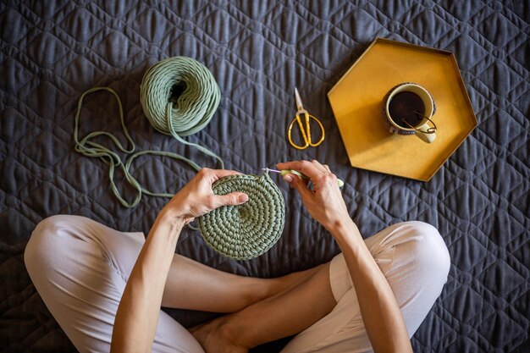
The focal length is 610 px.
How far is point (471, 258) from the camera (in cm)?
109.1
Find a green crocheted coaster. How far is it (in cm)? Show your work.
Location: (245, 217)
Opposite edges: (218, 252), (273, 182)
Apparent span = √((273 − 218)² + (252 − 182)²) = 89 px
Physical span ≈ 13.7 cm
Distance from the camera = focal length × physical span / apparent span = 610 × 13.7 / 89 = 93.9 cm
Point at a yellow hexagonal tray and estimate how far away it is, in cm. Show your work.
Location: (372, 123)
Opposite edges: (334, 114), (470, 102)
Apparent span = √((470 − 334)² + (114 − 102)²) = 137 px
Physical span ≈ 24.4 cm
Distance from the camera = focal length × physical span / apparent span = 610 × 24.4 / 137 = 108.6 cm
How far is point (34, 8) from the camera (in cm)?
112.0
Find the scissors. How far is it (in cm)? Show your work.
Location: (302, 129)
Opposite edges: (295, 87), (308, 146)
Apparent span = √((308 − 295)² + (146 − 87)²) = 60 px
Physical span ≈ 10.7 cm
Distance from the camera = focal length × physical span / apparent span = 610 × 10.7 / 60 = 108.8 cm
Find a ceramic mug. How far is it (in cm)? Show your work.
Location: (410, 111)
Opposite edges: (392, 88), (433, 140)
Apparent span = √((433 − 392)² + (140 − 88)²) = 66 px
Physical span ≈ 11.5 cm
Distance from the camera = focal length × physical span / apparent span = 610 × 11.5 / 66 = 106.3 cm
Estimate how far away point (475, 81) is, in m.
1.113
